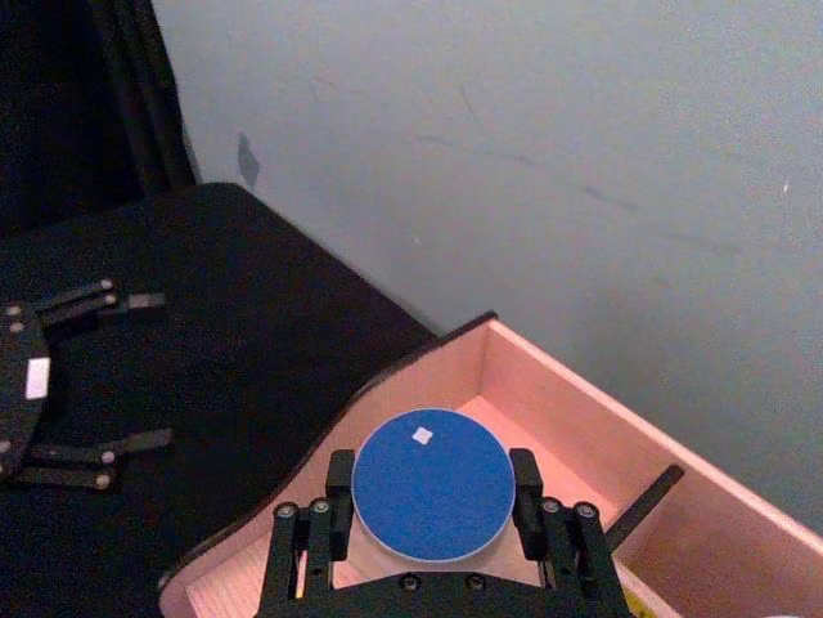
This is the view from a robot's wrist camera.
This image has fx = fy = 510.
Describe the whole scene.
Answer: A black gripper holds a round, blue-topped object over a light wooden box with compartments. To the left is a black-covered surface with another black gripper on it, and a scuffed grey wall stands behind.
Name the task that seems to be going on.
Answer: Moving a held object over a wooden box
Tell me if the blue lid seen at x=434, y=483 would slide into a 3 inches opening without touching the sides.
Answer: yep
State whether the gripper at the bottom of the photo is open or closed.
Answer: It is partly open, with its fingers closed around an object.
